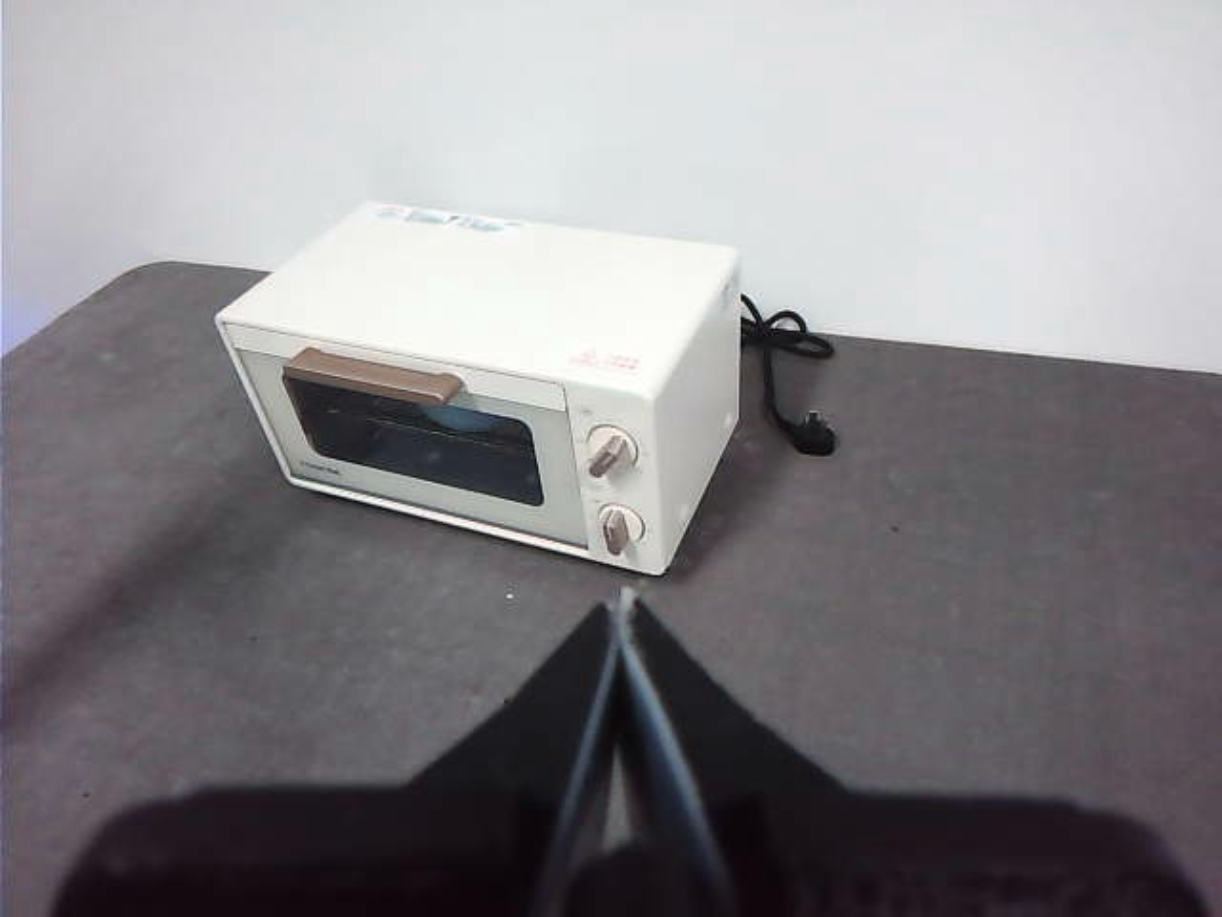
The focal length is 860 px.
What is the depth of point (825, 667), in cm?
62.3
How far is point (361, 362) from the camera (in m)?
0.624
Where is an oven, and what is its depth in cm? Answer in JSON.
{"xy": [493, 379], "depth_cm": 59.0}
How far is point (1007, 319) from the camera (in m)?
0.881
